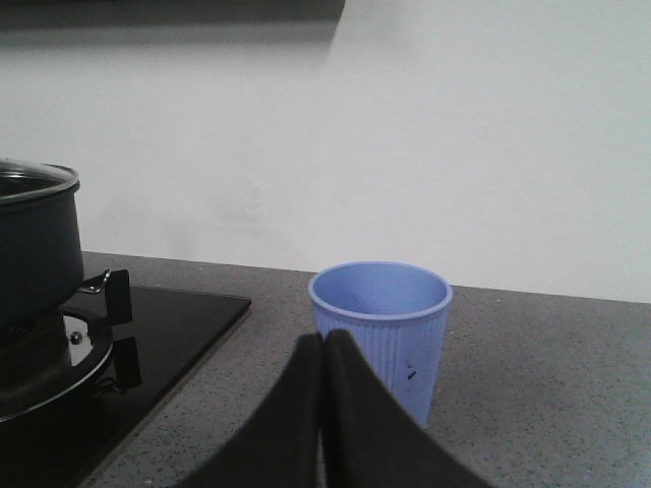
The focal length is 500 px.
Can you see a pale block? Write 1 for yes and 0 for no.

0

For pixel <397, 215> and the pale blue ribbed cup, whose distance to the camera is larger?

Pixel <397, 215>

Please tell me the depth of pixel <244, 121> as seen from the camera.

Approx. 57.1 centimeters

